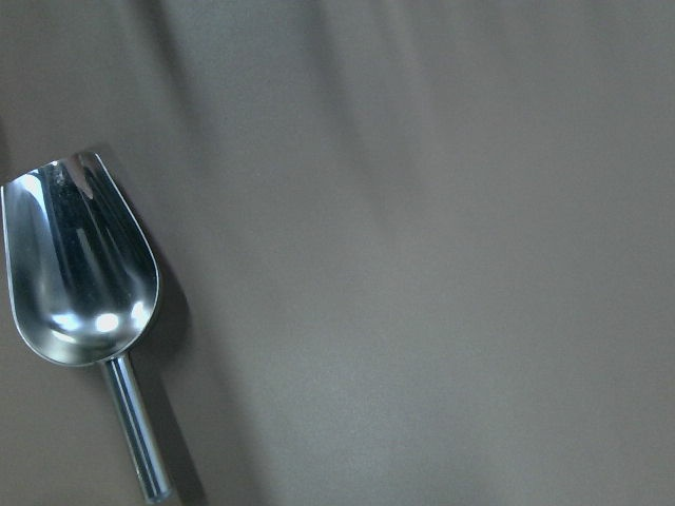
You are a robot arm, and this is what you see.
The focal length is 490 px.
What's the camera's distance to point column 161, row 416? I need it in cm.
About 36.6 centimeters from the camera.
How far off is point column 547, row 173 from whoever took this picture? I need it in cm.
37.4 centimeters from the camera.
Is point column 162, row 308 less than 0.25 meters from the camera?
No
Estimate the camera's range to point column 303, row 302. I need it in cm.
I'd say 36.8 centimeters.
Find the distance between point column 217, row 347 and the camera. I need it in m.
Roughly 0.366 meters.
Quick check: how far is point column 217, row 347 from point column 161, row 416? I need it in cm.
Around 6.7 centimeters.
